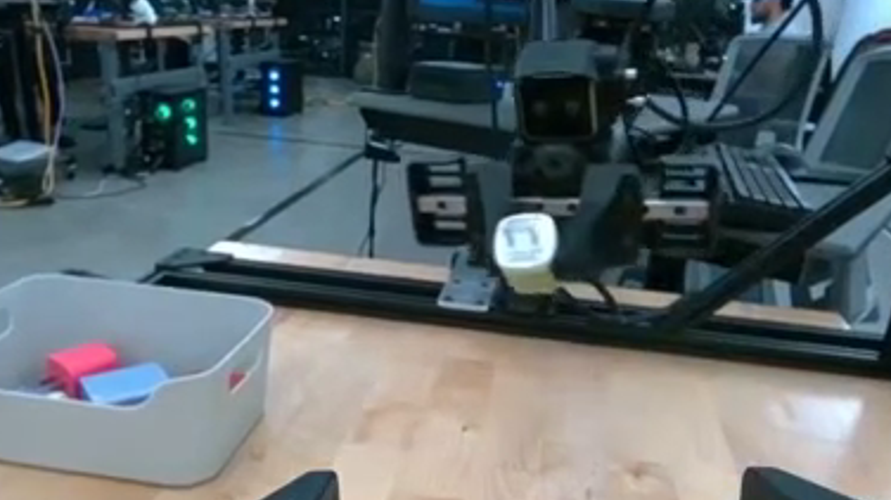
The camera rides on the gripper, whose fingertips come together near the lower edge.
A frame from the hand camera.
Along where the gripper points, the separation between its tips and the charger at (522, 247) is 288 millimeters.
